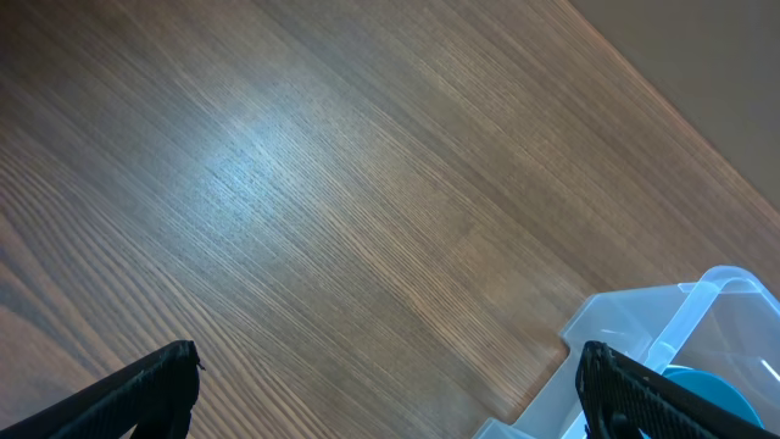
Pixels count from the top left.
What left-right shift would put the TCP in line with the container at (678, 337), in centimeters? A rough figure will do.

19 centimeters right

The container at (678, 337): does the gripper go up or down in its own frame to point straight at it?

down

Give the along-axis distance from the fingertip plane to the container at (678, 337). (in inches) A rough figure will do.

5 inches

